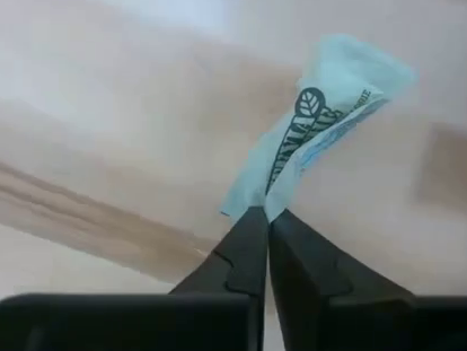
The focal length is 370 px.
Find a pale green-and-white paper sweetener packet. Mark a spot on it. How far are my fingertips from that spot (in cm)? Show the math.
Where the fingertips would meet: pixel (267, 219), depth ~ 10.9 cm
Pale green-and-white paper sweetener packet: pixel (338, 99), depth ~ 11.3 cm
Forward = object depth - fingertip depth = 11.3 - 10.9 = 0.4 cm
Right of the fingertips ~ 2.3 cm
Down from the fingertips ~ -3.6 cm
Distance = sqrt(forward**2 + right**2 + down**2) = sqrt(0.4**2 + 2.3**2 + (-3.6)**2) = 4.3 cm
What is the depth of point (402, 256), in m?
0.14
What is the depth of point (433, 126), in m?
0.13
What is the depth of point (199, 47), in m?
0.13
